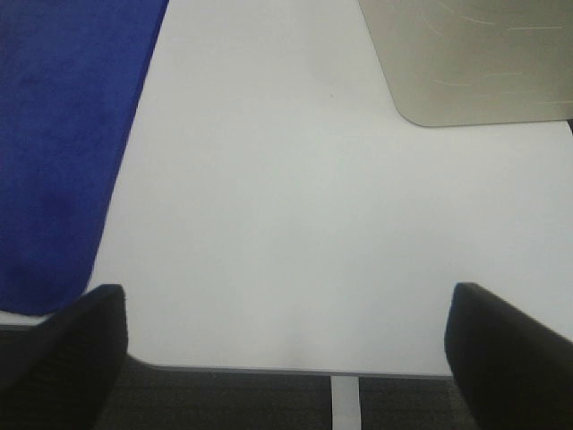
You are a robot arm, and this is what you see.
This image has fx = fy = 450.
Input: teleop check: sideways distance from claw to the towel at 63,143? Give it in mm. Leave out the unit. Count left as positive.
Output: 194
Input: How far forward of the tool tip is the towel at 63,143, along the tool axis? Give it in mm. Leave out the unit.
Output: 298
